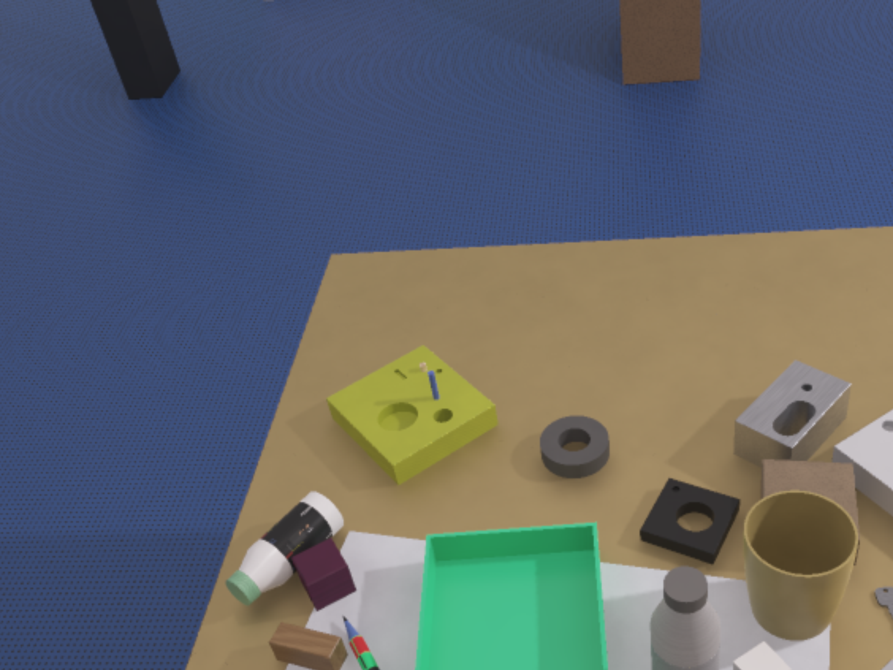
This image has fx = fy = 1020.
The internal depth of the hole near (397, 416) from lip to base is 0.013 m.
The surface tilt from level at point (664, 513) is 0°.
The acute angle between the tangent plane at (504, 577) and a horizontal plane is 0°.
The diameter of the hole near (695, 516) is 0.035 m.
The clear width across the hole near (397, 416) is 0.042 m.
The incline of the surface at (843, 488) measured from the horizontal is 0°.
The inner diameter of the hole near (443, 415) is 0.020 m.
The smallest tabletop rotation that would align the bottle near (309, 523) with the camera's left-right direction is 51°.
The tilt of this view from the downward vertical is 52°.
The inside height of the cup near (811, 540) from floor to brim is 0.095 m.
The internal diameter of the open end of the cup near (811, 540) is 0.082 m.
